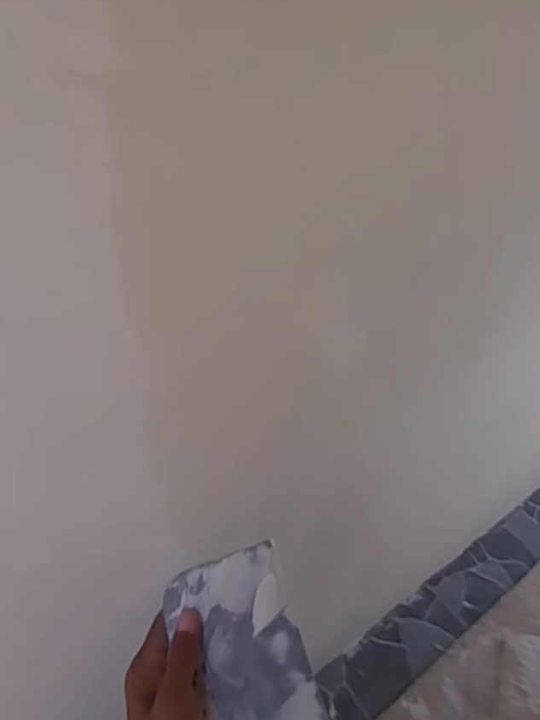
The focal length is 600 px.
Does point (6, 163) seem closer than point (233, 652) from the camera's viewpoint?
Yes

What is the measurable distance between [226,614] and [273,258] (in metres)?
0.26

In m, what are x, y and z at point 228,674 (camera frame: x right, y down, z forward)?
(-0.029, 0.221, 0.419)

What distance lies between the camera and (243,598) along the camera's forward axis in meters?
0.44

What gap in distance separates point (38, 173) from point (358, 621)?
856mm

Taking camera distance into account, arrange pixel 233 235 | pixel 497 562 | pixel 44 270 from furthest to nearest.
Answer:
pixel 497 562 → pixel 233 235 → pixel 44 270

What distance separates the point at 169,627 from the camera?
434mm

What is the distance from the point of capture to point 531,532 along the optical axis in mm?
1129

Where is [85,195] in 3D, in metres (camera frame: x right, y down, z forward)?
(-0.092, -0.081, 0.293)

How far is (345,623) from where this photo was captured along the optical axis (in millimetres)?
906

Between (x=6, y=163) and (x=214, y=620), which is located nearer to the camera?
(x=6, y=163)

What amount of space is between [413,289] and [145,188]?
296 millimetres

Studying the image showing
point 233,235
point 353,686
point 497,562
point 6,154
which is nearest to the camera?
point 6,154

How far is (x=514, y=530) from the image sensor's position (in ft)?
3.71

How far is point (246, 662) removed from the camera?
1.382ft

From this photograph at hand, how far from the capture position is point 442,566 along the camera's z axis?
104.3 cm

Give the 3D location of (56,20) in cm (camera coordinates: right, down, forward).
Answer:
(-8.9, -14.2, 24.7)

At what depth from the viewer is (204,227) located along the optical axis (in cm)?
37.1

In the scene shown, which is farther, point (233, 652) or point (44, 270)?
point (233, 652)

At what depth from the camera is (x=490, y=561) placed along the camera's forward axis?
3.559ft

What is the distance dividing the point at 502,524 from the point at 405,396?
2.199 ft

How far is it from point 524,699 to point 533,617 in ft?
0.49

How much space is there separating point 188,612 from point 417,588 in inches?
27.02
